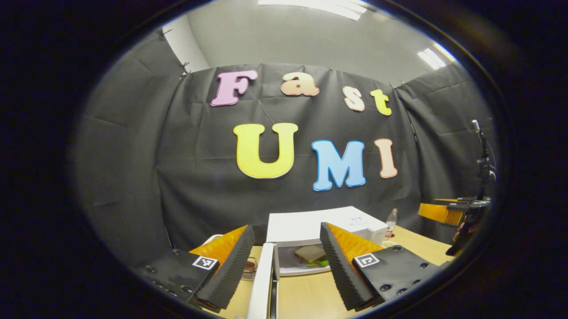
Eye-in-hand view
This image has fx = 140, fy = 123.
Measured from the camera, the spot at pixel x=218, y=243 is 0.099 m away.
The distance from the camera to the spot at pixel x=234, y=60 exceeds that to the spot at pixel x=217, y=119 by 1.048 m.
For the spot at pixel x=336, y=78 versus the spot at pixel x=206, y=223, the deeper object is the spot at pixel x=336, y=78.
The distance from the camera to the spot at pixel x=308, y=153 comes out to 0.788 m.
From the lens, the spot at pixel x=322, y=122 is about 0.820 m away.
